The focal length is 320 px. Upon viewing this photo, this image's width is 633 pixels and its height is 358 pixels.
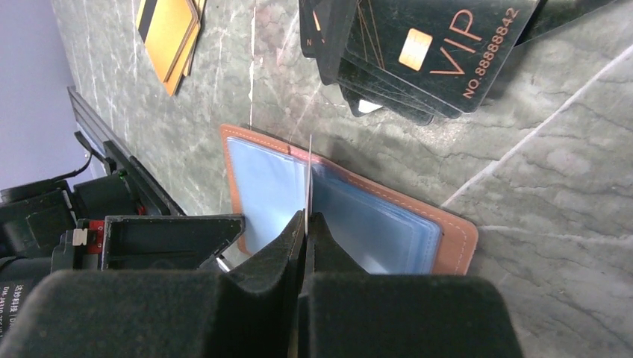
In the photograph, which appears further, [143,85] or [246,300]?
[143,85]

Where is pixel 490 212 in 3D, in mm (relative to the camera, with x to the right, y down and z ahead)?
(59, 12, 113)

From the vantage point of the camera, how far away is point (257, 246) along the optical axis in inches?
9.35

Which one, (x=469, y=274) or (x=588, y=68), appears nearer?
(x=588, y=68)

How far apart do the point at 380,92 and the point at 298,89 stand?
0.180 ft

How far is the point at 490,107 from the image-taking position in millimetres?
102

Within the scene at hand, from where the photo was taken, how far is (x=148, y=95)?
1.023 feet

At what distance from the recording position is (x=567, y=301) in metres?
0.104

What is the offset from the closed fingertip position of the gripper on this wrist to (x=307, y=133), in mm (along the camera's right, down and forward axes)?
(-2, -42, 18)

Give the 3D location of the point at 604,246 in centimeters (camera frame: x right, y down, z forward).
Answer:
(8.1, 2.0, 9.2)

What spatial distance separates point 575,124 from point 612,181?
0.018 m

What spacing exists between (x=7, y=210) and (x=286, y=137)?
1.104 feet

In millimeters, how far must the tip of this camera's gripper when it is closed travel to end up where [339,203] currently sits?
17

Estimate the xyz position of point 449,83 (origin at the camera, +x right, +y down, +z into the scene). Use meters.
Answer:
(0.039, -0.029, 0.099)

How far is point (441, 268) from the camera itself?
128 millimetres

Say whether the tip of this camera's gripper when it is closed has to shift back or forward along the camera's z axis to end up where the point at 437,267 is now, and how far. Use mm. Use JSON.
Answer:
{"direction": "back", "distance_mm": 20}

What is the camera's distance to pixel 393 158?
0.442ft

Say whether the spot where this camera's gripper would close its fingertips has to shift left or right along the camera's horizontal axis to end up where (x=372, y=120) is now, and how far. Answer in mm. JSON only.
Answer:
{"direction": "right", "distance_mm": 27}

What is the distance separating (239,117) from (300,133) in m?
0.058

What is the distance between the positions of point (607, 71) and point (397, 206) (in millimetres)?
79

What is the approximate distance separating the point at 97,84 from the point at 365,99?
0.458 meters

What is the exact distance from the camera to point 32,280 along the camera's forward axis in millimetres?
181

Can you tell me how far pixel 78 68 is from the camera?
49.0 centimetres

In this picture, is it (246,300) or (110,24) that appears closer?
(246,300)

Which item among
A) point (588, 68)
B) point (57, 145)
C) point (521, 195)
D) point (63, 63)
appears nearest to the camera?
point (588, 68)

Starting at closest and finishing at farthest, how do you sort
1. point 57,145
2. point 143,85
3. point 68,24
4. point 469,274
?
1. point 469,274
2. point 143,85
3. point 68,24
4. point 57,145

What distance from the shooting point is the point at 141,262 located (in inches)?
7.90
